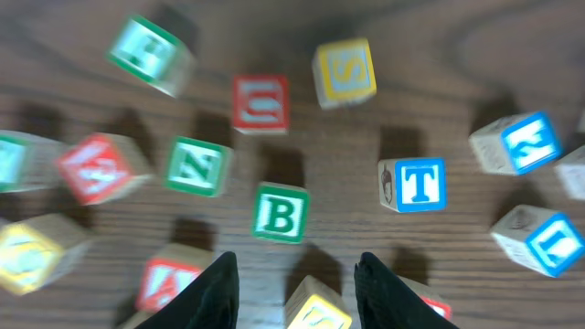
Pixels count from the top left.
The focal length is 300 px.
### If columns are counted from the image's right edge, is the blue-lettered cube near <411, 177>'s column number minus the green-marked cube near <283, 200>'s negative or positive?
Negative.

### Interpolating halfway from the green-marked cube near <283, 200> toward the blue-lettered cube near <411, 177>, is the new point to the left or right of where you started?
Right.

